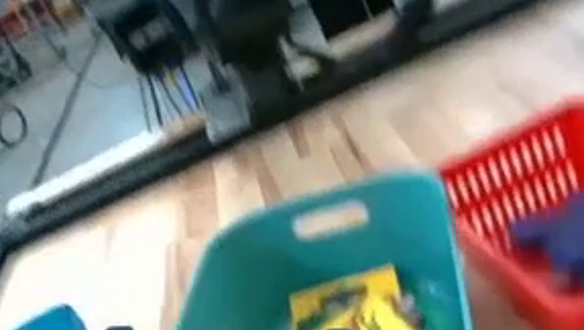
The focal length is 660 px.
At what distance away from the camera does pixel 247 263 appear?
410mm

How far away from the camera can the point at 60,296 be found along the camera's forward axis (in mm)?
567

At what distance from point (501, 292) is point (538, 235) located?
39 mm

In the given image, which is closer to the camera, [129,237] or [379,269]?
[379,269]

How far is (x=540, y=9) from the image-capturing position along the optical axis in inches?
27.28

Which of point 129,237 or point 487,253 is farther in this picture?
point 129,237

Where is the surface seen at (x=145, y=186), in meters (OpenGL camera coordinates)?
(-0.159, -0.023, -0.701)

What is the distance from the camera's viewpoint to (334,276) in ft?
1.376

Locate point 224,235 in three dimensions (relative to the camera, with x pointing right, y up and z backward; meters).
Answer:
(-0.042, -0.043, -0.402)

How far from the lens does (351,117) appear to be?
65.6 cm

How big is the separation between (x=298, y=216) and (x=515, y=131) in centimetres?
13.6

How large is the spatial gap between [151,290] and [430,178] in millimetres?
260

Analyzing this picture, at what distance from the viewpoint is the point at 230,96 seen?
2.494 feet

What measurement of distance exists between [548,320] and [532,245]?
0.264 feet

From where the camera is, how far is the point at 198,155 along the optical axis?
702 mm

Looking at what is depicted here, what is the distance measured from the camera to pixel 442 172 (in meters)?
0.411

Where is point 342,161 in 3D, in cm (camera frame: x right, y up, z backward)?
(4.1, 0.1, -59.1)

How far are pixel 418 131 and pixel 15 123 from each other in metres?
3.655

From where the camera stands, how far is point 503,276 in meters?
0.340

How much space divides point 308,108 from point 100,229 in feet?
0.812
